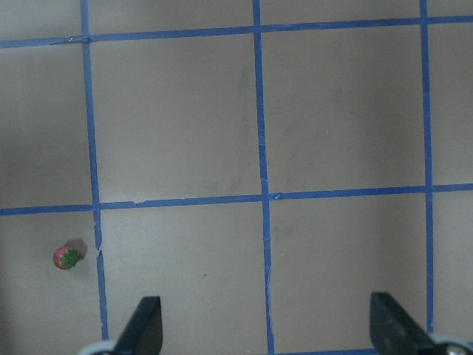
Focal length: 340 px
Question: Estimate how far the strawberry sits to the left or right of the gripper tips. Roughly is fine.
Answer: Maybe 25 cm to the left.

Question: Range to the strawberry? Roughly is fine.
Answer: I'd estimate 47 cm.

